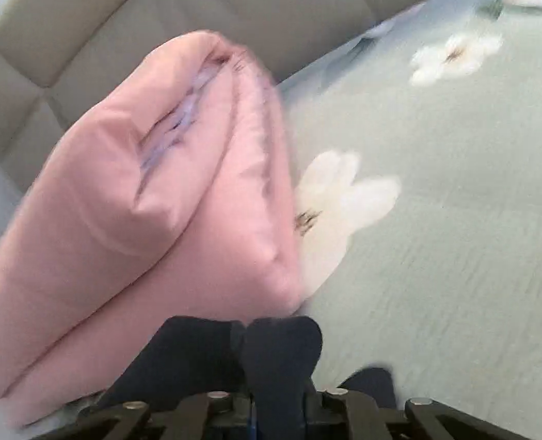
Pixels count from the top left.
### For this image, is pixel (526, 37) less than 20 cm away from the camera?
no

### What's the camera's distance to pixel (381, 339) in centimetres?
roughly 22.0 cm

### Identify whichever of pixel (372, 90) and pixel (507, 313) lies farther from the camera.
pixel (372, 90)

### So which is further, pixel (328, 131) or pixel (325, 222)?
pixel (328, 131)

### Does pixel (241, 133) fall at a range of less than 50 cm from the camera?
yes

